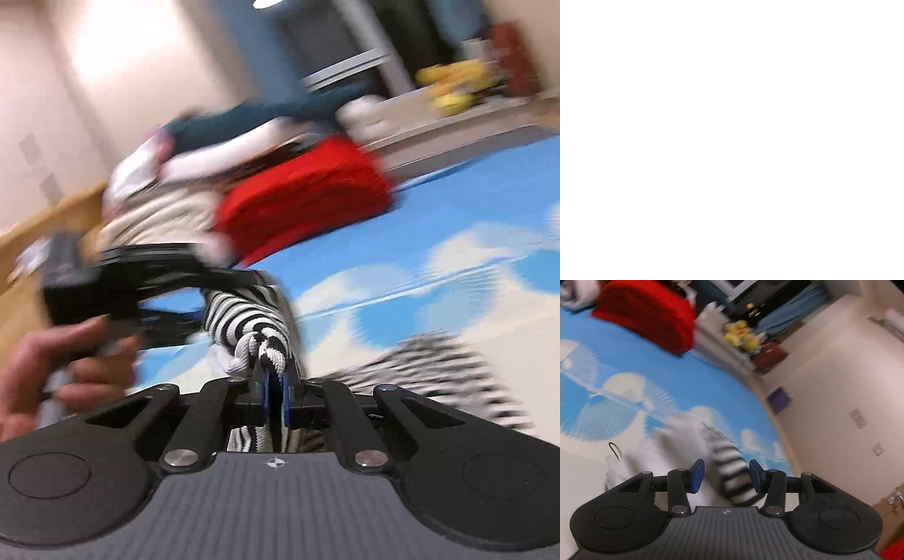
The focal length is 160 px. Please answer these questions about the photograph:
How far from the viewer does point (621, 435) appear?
1.051 ft

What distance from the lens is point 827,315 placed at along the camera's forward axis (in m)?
1.309

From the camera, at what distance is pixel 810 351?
1433mm

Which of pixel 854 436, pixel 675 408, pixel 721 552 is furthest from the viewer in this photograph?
pixel 854 436

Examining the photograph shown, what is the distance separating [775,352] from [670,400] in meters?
1.317

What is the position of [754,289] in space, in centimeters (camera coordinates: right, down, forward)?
(31.4, -174.2, 148.2)

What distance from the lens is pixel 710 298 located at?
0.661 m

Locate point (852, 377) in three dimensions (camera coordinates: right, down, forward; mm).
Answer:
(1199, -484, 1191)

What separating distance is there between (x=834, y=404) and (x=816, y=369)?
1.374 ft

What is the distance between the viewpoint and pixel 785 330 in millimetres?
1732

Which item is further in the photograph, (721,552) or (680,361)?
(680,361)

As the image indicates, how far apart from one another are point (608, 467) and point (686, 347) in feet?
2.100

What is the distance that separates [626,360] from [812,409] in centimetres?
150.3

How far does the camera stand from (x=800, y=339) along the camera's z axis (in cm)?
145.6

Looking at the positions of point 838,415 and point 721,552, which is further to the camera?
point 838,415

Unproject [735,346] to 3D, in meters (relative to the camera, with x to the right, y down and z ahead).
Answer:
(0.048, -0.689, 1.276)

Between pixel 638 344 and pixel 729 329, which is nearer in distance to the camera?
pixel 638 344

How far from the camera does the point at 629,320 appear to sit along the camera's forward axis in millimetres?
492

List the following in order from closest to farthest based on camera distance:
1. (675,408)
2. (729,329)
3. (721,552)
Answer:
1. (721,552)
2. (675,408)
3. (729,329)

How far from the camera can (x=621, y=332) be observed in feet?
1.631

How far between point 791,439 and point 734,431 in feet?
3.142

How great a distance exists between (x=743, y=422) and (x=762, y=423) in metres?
0.249

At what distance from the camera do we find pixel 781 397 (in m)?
1.492
